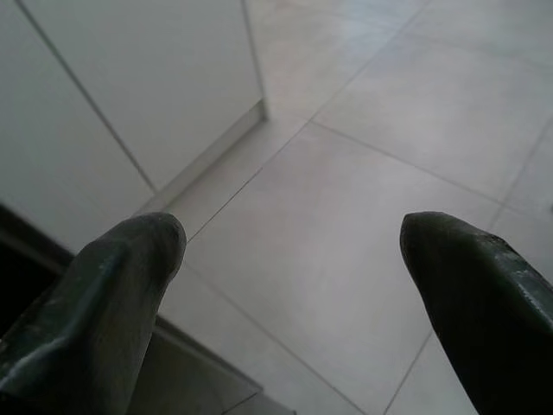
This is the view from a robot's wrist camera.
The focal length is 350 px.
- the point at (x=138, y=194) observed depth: 33.7 in.
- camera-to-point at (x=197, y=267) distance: 34.9 in.
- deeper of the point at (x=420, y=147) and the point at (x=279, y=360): The point at (x=420, y=147).
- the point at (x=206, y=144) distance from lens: 37.0 in.
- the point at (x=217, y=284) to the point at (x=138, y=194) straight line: 11.5 in.
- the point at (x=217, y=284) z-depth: 33.5 in.
